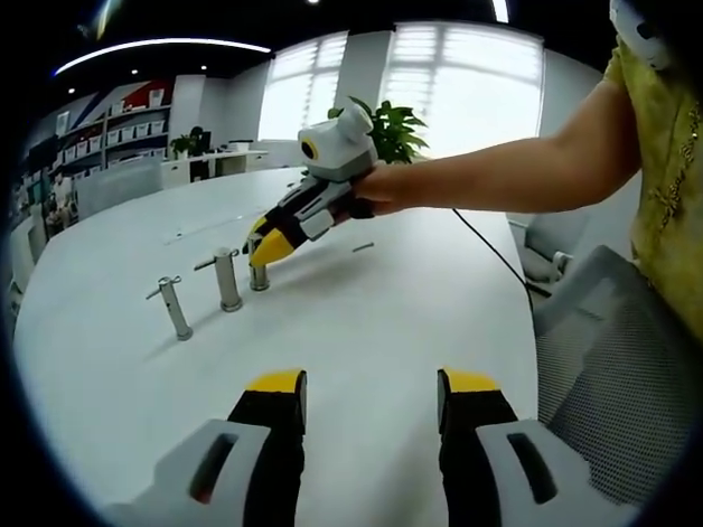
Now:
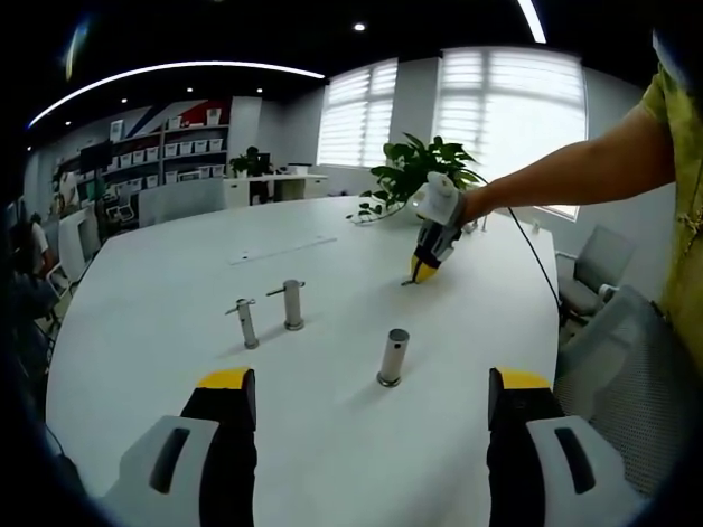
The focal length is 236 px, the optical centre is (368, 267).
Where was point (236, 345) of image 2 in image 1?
[169, 337]
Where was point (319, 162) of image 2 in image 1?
[261, 138]
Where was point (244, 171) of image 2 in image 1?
[185, 152]
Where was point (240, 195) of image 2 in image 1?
[180, 177]
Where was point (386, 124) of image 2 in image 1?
[331, 96]
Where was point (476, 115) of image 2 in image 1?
[426, 87]
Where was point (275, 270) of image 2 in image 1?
[208, 243]
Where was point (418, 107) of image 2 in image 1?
[365, 79]
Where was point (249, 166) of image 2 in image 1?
[190, 146]
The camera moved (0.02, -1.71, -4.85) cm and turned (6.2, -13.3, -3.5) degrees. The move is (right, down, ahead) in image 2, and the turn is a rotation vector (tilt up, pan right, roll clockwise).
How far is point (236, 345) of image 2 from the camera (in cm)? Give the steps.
Match in image 1: (169, 337)
Lens distortion: too large to triangulate
Estimated depth ~ 24.3 cm
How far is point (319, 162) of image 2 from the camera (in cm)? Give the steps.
Match in image 1: (261, 138)
Lens distortion: too large to triangulate
Estimated depth ~ 389.9 cm
